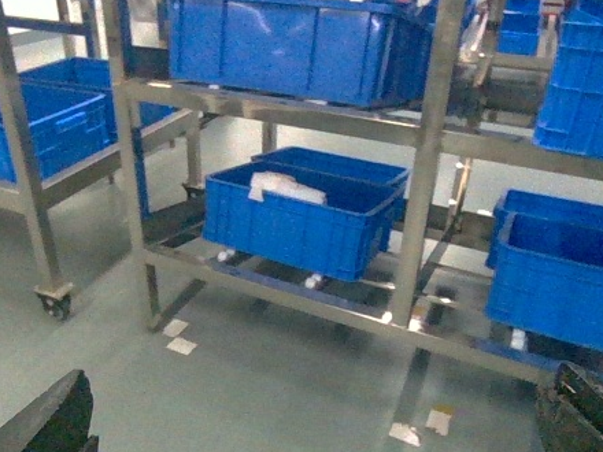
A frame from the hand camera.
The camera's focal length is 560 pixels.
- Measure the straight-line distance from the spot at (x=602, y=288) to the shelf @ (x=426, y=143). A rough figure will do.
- 45 cm
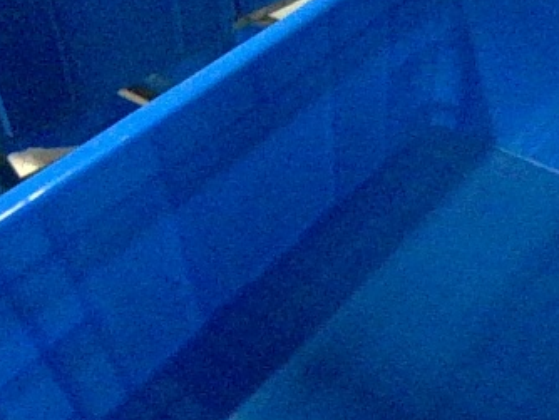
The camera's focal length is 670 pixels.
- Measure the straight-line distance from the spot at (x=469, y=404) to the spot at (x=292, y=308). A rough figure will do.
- 12 cm
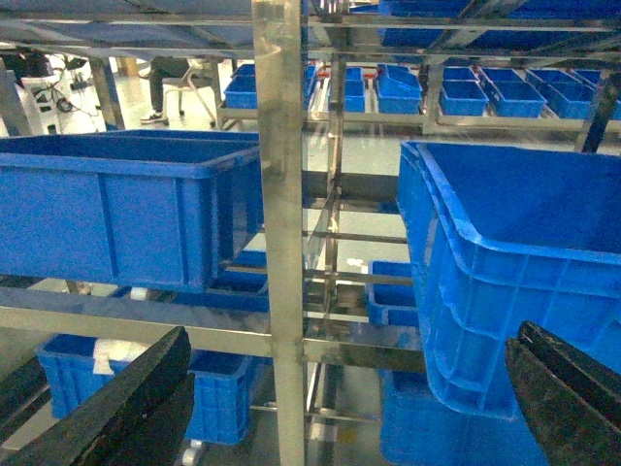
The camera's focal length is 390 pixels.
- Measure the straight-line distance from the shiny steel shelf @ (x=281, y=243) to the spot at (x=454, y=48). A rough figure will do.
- 61 cm
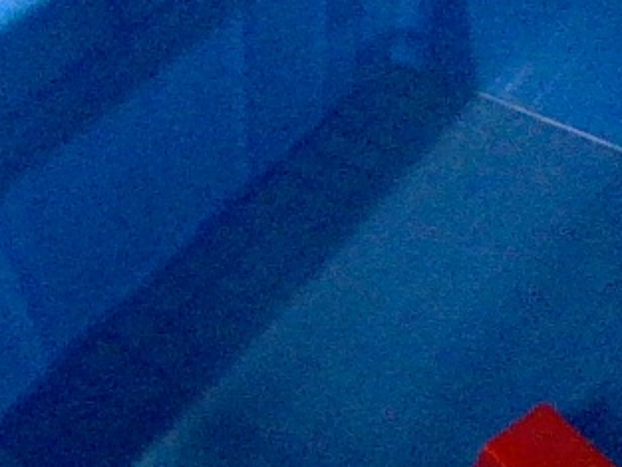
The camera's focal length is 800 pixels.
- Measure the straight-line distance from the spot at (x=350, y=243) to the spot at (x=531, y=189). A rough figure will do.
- 10 cm
